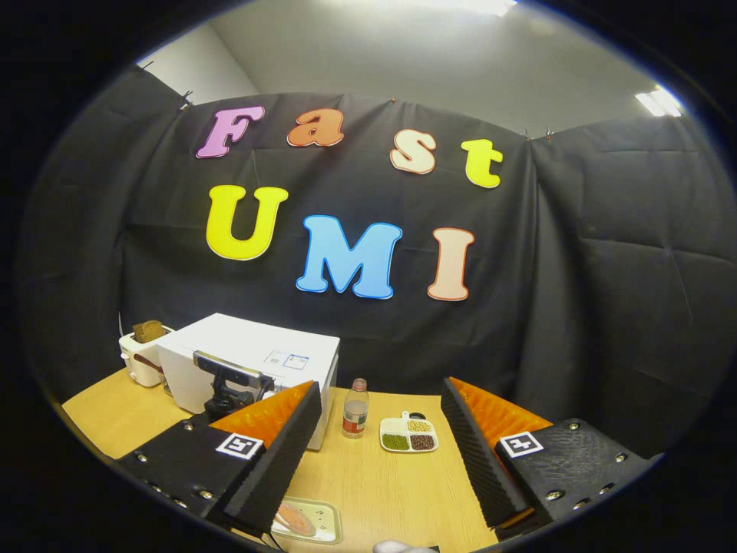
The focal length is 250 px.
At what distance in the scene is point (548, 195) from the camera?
2.443 feet

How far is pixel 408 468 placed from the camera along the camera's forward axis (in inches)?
15.66

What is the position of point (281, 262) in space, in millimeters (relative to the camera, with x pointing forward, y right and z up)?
(837, -310, 58)

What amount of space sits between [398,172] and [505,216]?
0.472 m

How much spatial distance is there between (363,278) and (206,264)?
620 mm

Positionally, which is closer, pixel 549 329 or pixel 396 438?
pixel 396 438

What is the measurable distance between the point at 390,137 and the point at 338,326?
0.852 meters

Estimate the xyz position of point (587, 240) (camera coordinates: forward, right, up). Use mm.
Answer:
(535, 680, 136)

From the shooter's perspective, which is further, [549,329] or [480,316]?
[480,316]

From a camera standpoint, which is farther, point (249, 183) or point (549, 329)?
point (249, 183)

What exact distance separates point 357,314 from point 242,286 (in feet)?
1.448

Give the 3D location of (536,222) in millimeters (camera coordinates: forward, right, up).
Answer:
(812, 676, 255)

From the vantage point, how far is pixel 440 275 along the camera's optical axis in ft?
2.842

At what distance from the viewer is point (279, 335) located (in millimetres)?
622

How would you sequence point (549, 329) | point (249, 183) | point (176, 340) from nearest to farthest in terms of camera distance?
point (176, 340)
point (549, 329)
point (249, 183)

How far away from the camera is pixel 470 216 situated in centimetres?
86.4

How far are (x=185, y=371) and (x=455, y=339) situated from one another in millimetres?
870

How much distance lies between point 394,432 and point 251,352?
43.3cm

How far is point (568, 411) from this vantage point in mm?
462

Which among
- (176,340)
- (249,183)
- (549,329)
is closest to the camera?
(176,340)

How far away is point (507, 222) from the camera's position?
0.866m

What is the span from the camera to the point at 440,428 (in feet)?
1.826

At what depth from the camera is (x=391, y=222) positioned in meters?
0.854
